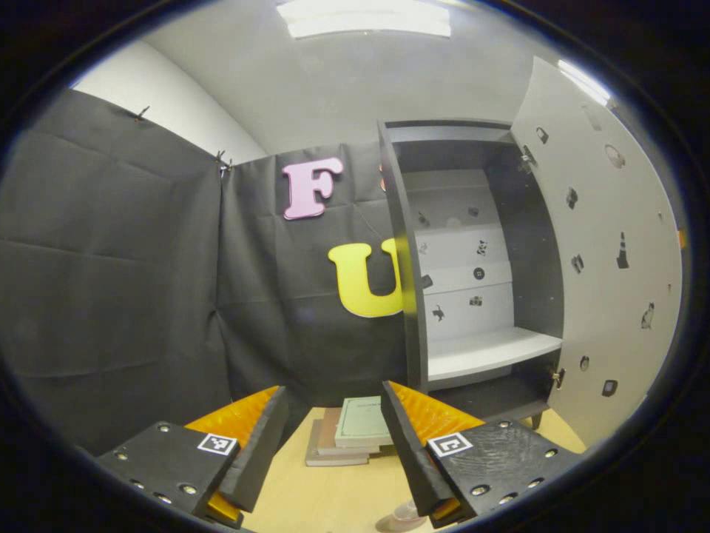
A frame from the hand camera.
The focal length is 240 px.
From where this photo was taken, how far away is the cabinet at [453, 259]? I need it in centimeters.
74 centimeters.
Of pixel [507, 309] and pixel [481, 417], is the latter farther from the camera? (Y/N)
N.
How far does the camera sit from pixel [203, 199]? I need it in centimeters.
93 centimeters.
